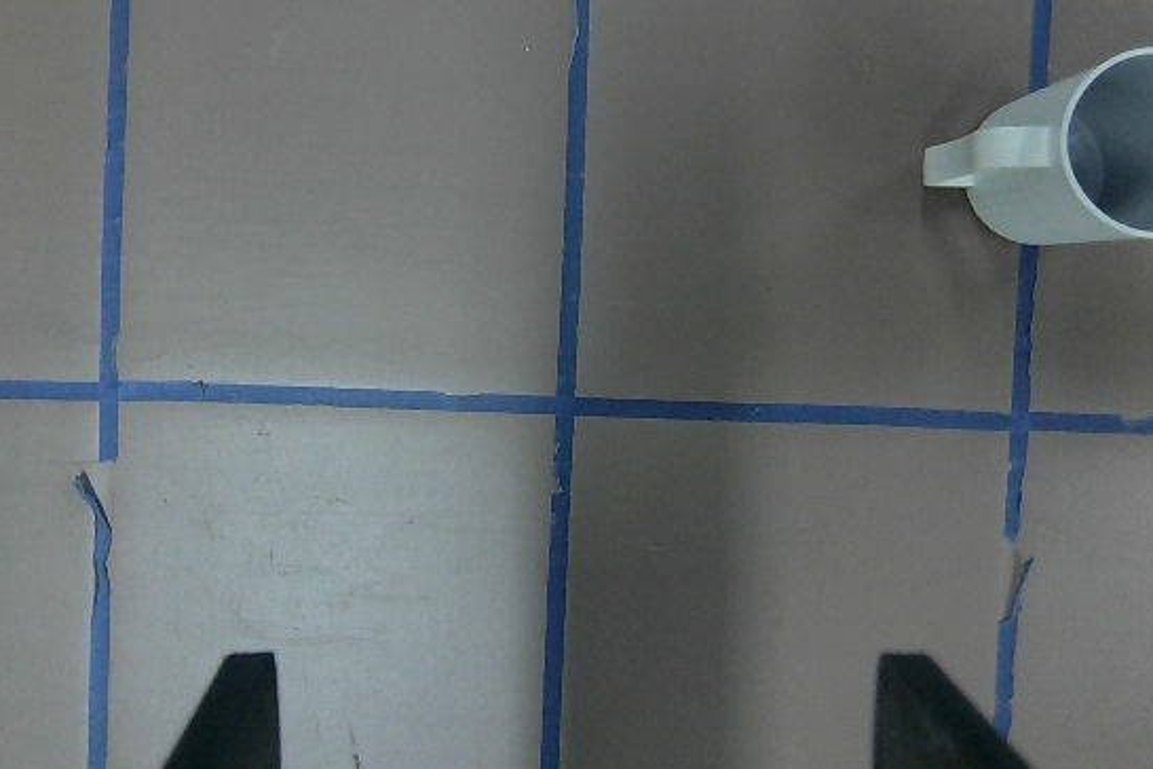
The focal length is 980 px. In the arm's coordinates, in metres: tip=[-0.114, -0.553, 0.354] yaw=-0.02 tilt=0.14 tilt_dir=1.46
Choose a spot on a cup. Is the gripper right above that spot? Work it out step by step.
Cup: at (1063, 167)
Spot straight below the gripper: (515, 450)
Error right in the picture ~ 0.237 m
Error up in the picture ~ 0.127 m
Picture right, in the arm's axes = (cos(yaw), sin(yaw)) = (cos(-0.02), sin(-0.02)) = (1.000, -0.020)
Picture up, in the arm's axes = (-sin(yaw), cos(yaw)) = (0.020, 1.000)
Move = error right * picture right + error up * picture up = 0.237 * (1.000, -0.020) + 0.127 * (0.020, 1.000) = (0.240, 0.122) m
Target = tip + move = (-0.114, -0.553) + (0.240, 0.122) = (0.126, -0.431) m
Length of the move = sqrt(0.240**2 + 0.122**2) = 0.269 m
Lined up (within 0.02 m)? 0.269 >= 0.02, so no
